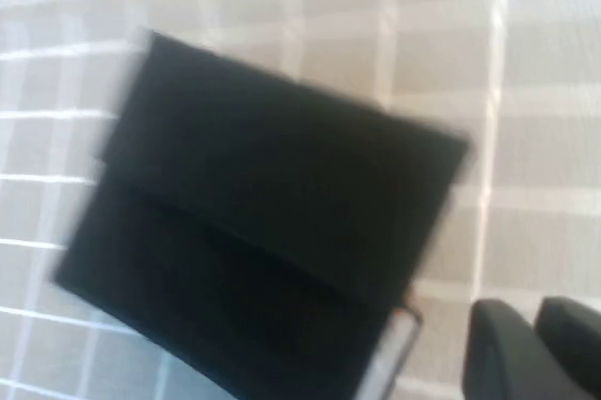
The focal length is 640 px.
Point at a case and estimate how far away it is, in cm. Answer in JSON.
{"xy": [262, 239], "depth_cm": 27.2}
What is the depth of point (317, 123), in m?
0.269
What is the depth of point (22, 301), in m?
0.378
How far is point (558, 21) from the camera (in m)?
0.266
